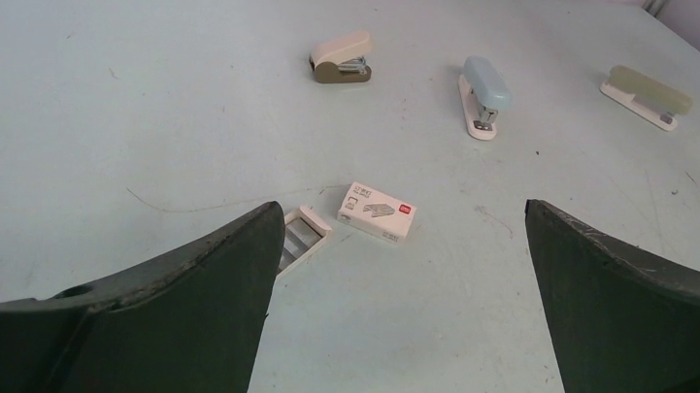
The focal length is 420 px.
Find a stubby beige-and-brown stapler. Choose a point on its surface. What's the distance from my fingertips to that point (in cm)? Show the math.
Where the fingertips would meet: at (404, 211), depth ≈ 14.9 cm
Stubby beige-and-brown stapler: at (336, 57), depth ≈ 42.5 cm
Ahead = object depth − fingertip depth = 42.5 − 14.9 = 27.6 cm
Right of the fingertips ≈ -7.2 cm
Down from the fingertips ≈ -12.4 cm
Total distance = √(ahead² + right² + down²) = √(27.6² + (-7.2)² + (-12.4)²) = 31.1 cm
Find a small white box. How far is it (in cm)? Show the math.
Position in the image: (380, 213)
Opposite edges: (344, 199), (409, 227)
Apparent span = √((409 − 344)² + (227 − 199)²) = 71 px
Physical span ≈ 5.4 cm
Distance = focal length × physical span ÷ apparent span = 420 × 5.4 ÷ 71 = 31.9 cm
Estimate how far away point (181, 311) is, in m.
0.082
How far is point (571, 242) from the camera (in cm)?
10.9
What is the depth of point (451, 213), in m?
0.355
